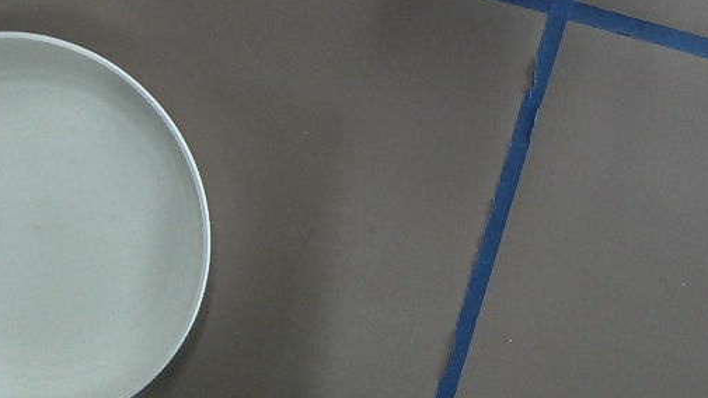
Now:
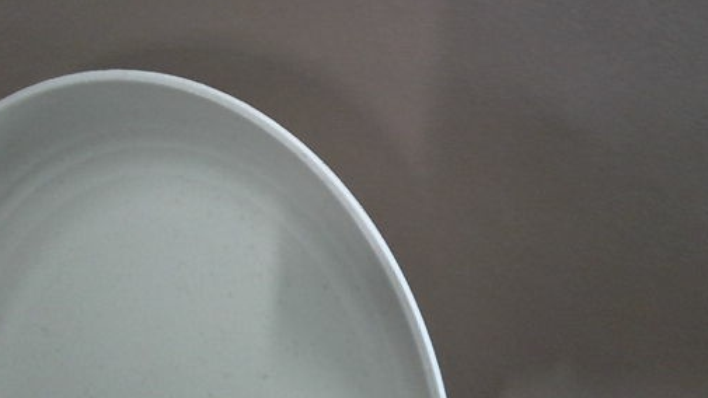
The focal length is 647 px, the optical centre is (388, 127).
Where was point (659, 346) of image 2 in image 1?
[294, 224]
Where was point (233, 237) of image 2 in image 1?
[71, 143]
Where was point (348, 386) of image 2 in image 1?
[129, 228]
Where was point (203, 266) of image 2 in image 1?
[53, 157]
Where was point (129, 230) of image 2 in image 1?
[8, 130]
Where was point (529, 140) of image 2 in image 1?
[244, 112]
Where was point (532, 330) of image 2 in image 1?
[232, 210]
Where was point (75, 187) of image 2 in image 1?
out of view
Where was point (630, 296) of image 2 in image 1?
[283, 198]
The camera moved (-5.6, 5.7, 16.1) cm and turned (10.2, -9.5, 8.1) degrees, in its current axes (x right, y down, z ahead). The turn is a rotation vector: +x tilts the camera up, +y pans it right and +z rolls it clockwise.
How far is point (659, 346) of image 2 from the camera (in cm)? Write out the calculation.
Match in image 1: (294, 224)
Lens distortion: small
Corrected for the turn = (294, 224) rotated by (-10.2, 9.5, -8.1) degrees = (424, 350)
Shift in x = 424 - 659 = -235 px
Pixels from centre = 424 - 388 = 36 px
Depth = (focal length * move right - pixels from centre * move ahead) / shift = (647 * (-5.6) - 36 * 16.1) / (-235) = (-3623.2 - 579.6) / (-235) = -4202.8 / (-235) = 17.9 cm
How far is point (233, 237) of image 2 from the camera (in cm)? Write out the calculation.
Match in image 1: (71, 143)
Lens distortion: small
Corrected for the turn = (71, 143) rotated by (-10.2, 9.5, -8.1) degrees = (202, 291)
Shift in y = 291 - 237 = 54 px
Pixels from centre = 291 - 127 = 164 px
Depth = (focal length * move down - pixels from centre * move ahead) / shift = (647 * 5.7 - 164 * 16.1) / 54 = (3687.9 - 2640.4) / 54 = 1047.5 / 54 = 19.4 cm
